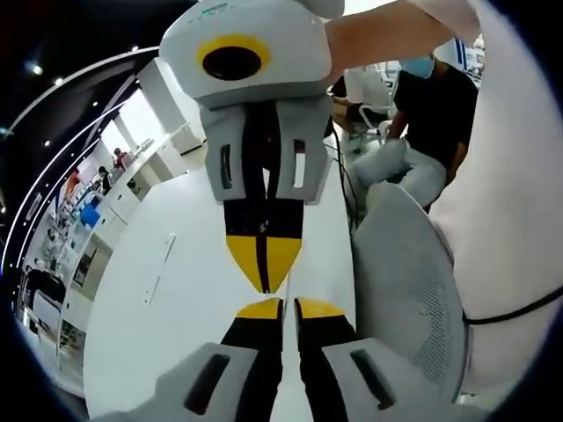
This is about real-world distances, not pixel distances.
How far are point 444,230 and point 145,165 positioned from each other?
11.674 feet

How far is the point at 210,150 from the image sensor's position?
0.104m

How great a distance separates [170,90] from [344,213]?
4.171 meters

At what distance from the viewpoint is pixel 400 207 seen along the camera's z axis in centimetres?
25.0

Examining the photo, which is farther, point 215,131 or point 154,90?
point 154,90

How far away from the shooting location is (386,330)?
0.749 feet

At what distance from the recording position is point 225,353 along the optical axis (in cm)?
4.8

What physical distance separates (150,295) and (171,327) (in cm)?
16.0

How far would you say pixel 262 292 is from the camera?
0.411ft

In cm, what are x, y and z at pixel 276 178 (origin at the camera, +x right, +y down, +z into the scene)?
(-0.6, -1.9, 10.7)

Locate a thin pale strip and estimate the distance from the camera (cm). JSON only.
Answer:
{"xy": [158, 268], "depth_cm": 49.6}

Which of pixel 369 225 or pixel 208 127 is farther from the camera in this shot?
pixel 369 225

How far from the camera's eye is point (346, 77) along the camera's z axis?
1186 mm

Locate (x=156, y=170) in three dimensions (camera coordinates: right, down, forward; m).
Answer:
(-2.251, -0.722, 2.584)

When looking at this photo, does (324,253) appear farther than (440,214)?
Yes

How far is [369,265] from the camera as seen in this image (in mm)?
317

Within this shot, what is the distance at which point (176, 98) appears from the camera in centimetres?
282.6

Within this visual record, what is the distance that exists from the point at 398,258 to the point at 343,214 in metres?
0.201

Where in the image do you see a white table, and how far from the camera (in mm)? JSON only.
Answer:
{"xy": [198, 299], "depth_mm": 386}
